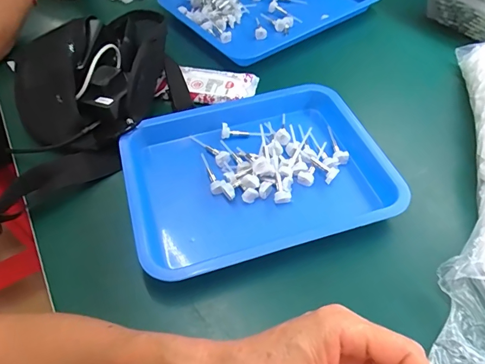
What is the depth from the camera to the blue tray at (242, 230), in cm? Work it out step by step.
Edges: (137, 254), (402, 176)
Actual size across the view ≈ 31.3 cm
Size in pixels = √((402 - 137)² + (254 - 176)²) = 276 px
Focal length ≈ 390 px
Distance = focal length × actual size / size in pixels = 390 × 31.3 / 276 = 44.2 cm
